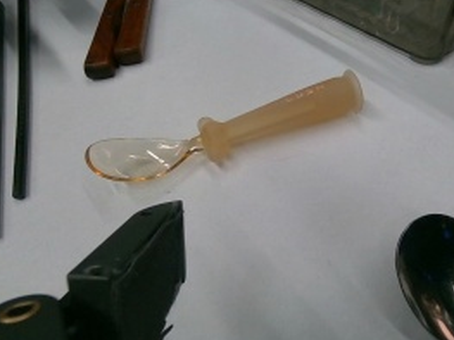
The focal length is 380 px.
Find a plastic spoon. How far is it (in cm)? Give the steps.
Position in the image: (123, 159)
Edges: (94, 170), (361, 95)
Size in pixels = sqrt((361 - 94)**2 + (170 - 95)**2) = 277 px
True size ~ 12.9 cm
Depth = focal length * true size / size in pixels = 380 * 12.9 / 277 = 17.7 cm
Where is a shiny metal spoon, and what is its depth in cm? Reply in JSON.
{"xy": [449, 318], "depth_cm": 11.0}
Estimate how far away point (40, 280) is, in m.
0.146
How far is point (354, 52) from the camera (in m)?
0.221
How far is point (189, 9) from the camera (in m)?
0.271
